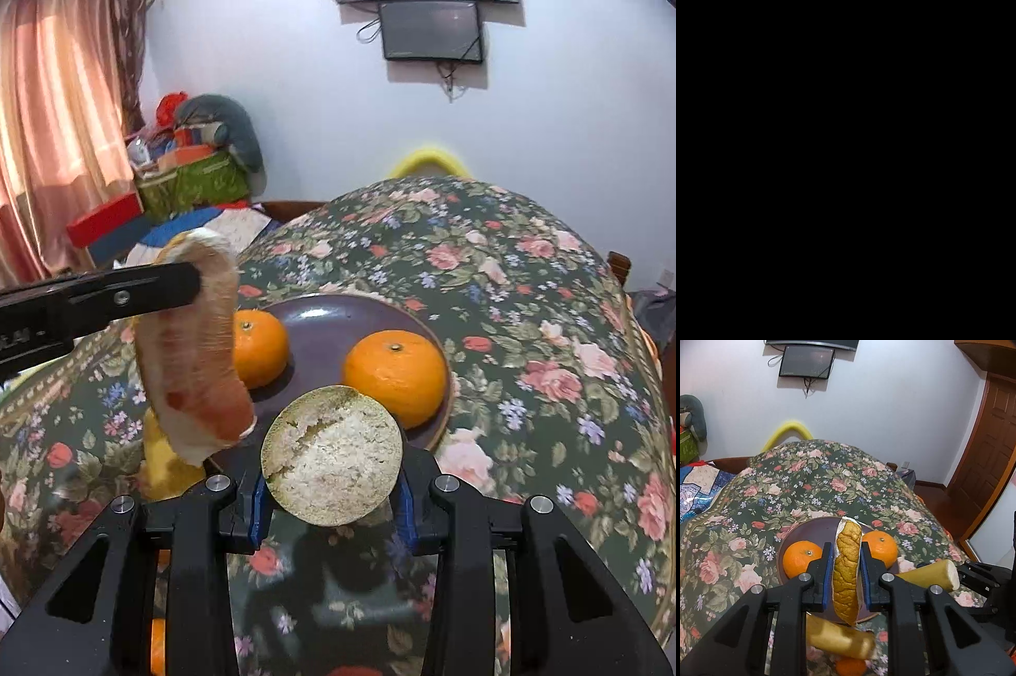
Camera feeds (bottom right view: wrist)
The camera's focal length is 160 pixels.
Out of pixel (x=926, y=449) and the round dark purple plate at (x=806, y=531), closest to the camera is the round dark purple plate at (x=806, y=531).
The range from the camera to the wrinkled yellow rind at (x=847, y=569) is 10.2 cm.
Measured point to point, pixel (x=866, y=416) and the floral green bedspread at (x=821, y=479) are 113.8 cm apart.
